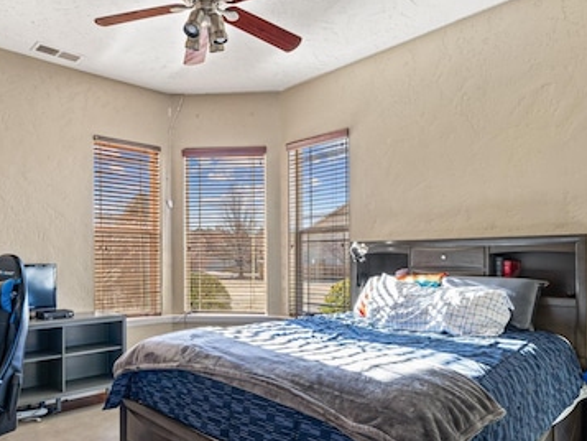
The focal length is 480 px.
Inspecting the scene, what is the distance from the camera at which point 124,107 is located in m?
4.82

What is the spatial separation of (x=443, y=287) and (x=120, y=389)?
2.17 metres

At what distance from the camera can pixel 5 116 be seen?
13.0 feet

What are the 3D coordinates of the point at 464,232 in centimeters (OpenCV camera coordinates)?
(128, 11, 379)

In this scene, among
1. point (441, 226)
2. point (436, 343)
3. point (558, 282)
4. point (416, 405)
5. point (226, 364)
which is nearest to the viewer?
point (416, 405)

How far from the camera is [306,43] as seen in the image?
4.16 m

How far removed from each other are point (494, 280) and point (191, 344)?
2.13 metres

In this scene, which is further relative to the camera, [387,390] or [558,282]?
[558,282]

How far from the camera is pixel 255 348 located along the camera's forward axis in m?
2.20

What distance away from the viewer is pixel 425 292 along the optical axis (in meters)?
3.25

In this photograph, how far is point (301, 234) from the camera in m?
4.91

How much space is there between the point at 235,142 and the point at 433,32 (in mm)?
2111

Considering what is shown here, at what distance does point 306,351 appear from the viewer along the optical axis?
7.26 feet

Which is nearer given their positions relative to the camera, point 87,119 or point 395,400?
point 395,400

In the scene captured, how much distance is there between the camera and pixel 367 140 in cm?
447

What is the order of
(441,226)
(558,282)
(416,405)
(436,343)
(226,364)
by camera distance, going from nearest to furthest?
(416,405) → (226,364) → (436,343) → (558,282) → (441,226)

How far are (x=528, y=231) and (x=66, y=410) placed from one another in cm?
390

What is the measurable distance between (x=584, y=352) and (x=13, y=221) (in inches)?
172

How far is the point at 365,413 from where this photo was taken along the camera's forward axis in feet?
4.95

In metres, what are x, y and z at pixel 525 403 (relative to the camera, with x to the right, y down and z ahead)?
(0.97, 0.79, 2.06)

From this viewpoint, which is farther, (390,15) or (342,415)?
(390,15)

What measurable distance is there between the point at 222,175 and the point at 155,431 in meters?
3.30

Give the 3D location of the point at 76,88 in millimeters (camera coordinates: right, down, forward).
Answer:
(-2071, -1243, 4471)
